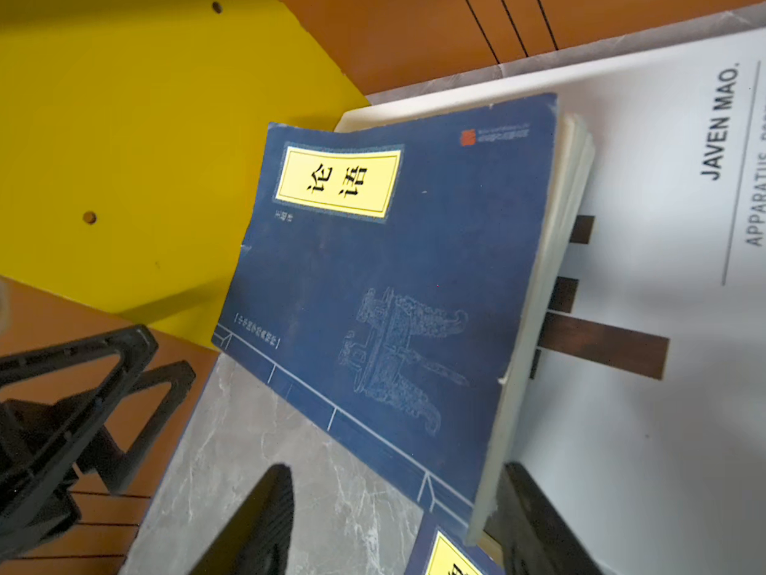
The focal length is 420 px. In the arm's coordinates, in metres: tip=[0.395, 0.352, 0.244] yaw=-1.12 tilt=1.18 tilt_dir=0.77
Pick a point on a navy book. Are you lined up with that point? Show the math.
Navy book: pixel (392, 299)
Going straight down, the gripper lands at: (477, 499)
Gap right in the image ≈ -0.024 m
Gap up in the image ≈ 0.067 m
Image right, in the arm's axes = (cos(yaw), sin(yaw)) = (cos(-1.12), sin(-1.12)) = (0.436, -0.900)
Image up, in the arm's axes = (-sin(yaw), cos(yaw)) = (0.900, 0.436)
Move = gap right × image right + gap up × image up = -0.024 × (0.436, -0.900) + 0.067 × (0.900, 0.436) = (0.050, 0.051) m
Goal = tip + move = (0.395, 0.352) + (0.050, 0.051) = (0.445, 0.403) m
Distance to move = √(0.050² + 0.051²) = 0.071 m
Lined up (within 0.02 m)? 0.071 ≥ 0.02, so no
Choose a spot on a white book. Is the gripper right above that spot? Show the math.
White book: pixel (743, 368)
Going straight down, the gripper lands at: (477, 499)
Gap right in the image ≈ 0.075 m
Gap up in the image ≈ 0.027 m
Image right, in the arm's axes = (cos(yaw), sin(yaw)) = (cos(-1.12), sin(-1.12)) = (0.436, -0.900)
Image up, in the arm's axes = (-sin(yaw), cos(yaw)) = (0.900, 0.436)
Move = gap right × image right + gap up × image up = 0.075 × (0.436, -0.900) + 0.027 × (0.900, 0.436) = (0.057, -0.056) m
Goal = tip + move = (0.395, 0.352) + (0.057, -0.056) = (0.452, 0.296) m
Distance to move = √(0.057² + (-0.056)²) = 0.080 m
Lined up (within 0.02 m)? 0.080 ≥ 0.02, so no
